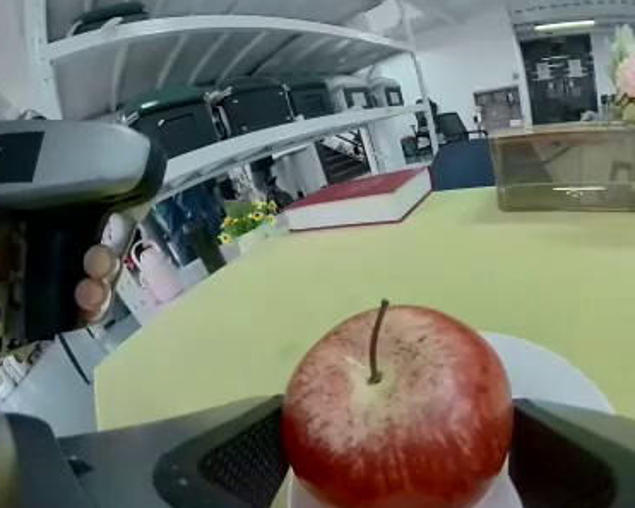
From the camera's point of view, is pixel (x=430, y=125) or pixel (x=308, y=448) farther away?
=> Pixel (x=430, y=125)
For this image, is the camera closer to pixel (x=372, y=112) or not, when compared with pixel (x=286, y=507)?
=> No
Let me know the depth of pixel (x=618, y=195). (in cm)
=> 16.4 centimetres
Distance of pixel (x=214, y=351) from the lens (cm)?
=> 27.1 centimetres
Tell me the distance from the viewpoint to pixel (x=577, y=112). (in cm)
=> 322.3 centimetres
How far are pixel (x=618, y=195) and pixel (x=308, y=448) from each other (cm)?
=> 37.5 centimetres
